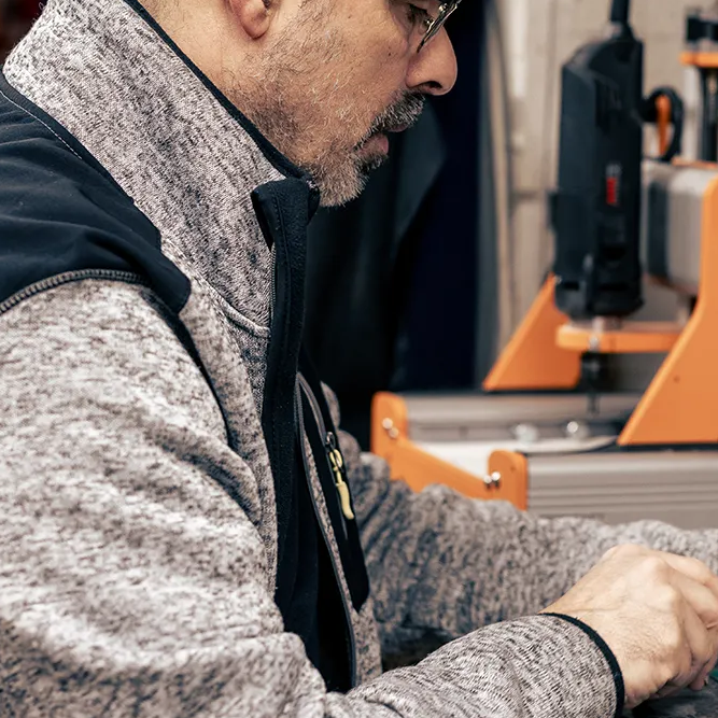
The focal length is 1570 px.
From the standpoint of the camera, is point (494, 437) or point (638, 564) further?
point (494, 437)

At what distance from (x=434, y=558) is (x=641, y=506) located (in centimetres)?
22

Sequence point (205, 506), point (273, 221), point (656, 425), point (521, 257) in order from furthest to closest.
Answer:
1. point (521, 257)
2. point (656, 425)
3. point (273, 221)
4. point (205, 506)

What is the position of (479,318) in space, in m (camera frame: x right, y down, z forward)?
(0.17, -0.06, 2.25)

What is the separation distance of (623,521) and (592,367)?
274mm

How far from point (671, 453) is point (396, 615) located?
1.05 ft

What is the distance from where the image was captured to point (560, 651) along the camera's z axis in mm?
1038

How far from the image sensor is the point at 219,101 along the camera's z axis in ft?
3.48

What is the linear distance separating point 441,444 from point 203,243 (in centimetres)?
69

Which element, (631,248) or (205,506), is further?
(631,248)

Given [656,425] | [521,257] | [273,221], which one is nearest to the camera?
[273,221]

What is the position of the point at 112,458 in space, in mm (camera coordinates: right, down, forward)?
(-132, 53, 857)

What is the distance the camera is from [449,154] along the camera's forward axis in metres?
2.12

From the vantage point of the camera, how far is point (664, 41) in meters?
1.99

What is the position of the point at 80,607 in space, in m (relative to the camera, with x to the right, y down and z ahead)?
(-0.14, 0.13, 0.83)

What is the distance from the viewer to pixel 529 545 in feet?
4.49

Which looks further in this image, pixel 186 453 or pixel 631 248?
pixel 631 248

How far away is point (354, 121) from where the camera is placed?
1.17 meters

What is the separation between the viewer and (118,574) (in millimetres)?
839

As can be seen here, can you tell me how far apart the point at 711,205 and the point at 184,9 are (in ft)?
2.20

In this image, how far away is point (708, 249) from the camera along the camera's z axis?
1.57m

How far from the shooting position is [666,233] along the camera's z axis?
65.3 inches

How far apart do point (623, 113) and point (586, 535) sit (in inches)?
20.6
